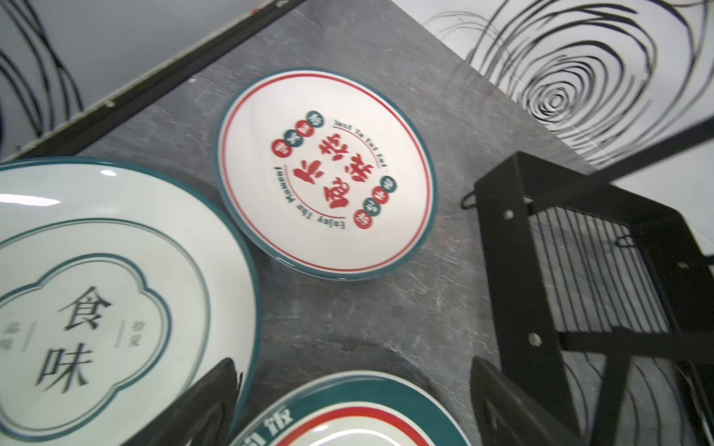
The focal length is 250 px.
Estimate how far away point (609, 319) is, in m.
0.30
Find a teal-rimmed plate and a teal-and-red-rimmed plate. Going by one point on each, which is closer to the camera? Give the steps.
Teal-rimmed plate: pixel (130, 302), depth: about 15.6 cm
Teal-and-red-rimmed plate: pixel (325, 169), depth: about 23.8 cm
Compare the depths: 15.6 < 23.8
Closer: teal-rimmed plate
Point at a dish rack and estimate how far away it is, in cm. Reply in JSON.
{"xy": [601, 281], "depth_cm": 31.9}
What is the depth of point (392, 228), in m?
0.23
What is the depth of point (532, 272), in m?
0.20
